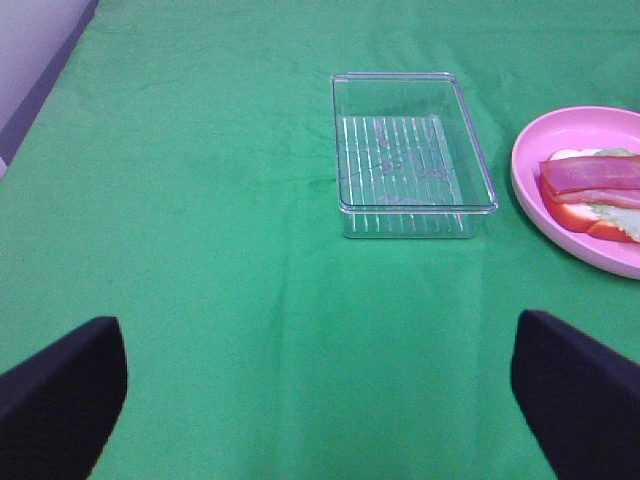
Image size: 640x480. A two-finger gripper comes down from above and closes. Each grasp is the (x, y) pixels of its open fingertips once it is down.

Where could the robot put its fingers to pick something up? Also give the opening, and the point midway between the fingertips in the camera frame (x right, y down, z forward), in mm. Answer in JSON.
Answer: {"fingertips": [[312, 153], [358, 148]], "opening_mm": 48, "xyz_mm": [18, -69, 506]}

